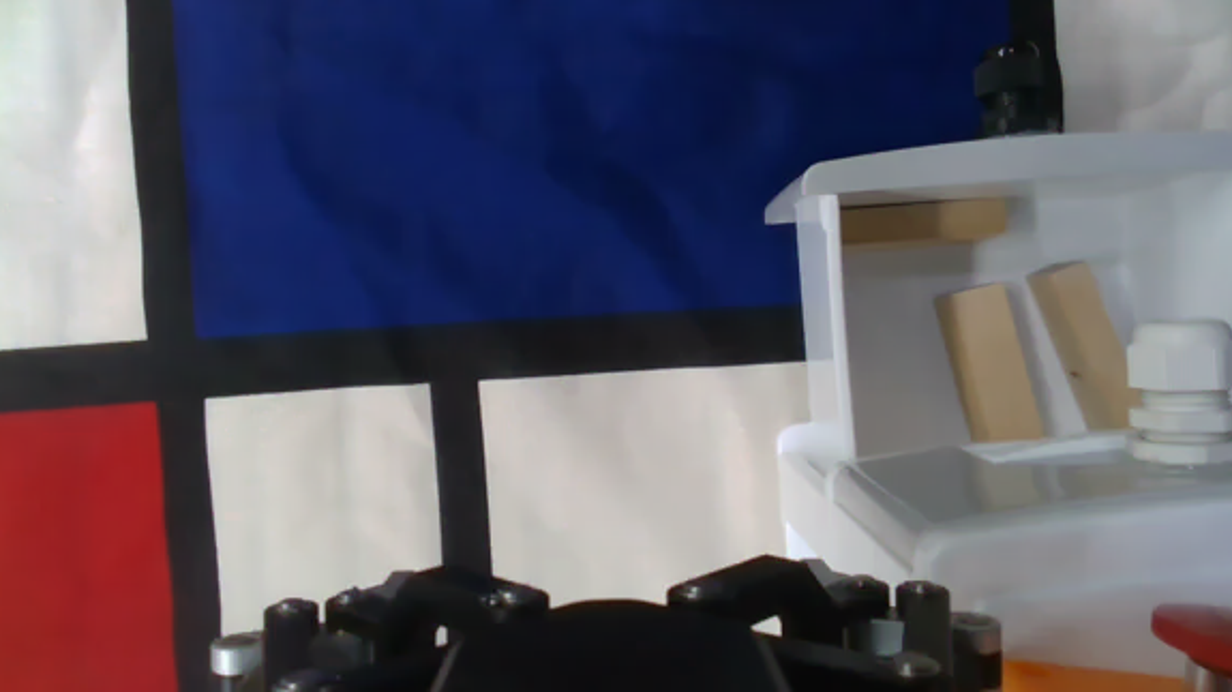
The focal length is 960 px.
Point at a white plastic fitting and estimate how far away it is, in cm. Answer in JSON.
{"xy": [1183, 352], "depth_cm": 25.7}
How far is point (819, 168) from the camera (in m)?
0.340
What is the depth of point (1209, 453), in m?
0.253
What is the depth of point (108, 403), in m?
0.419
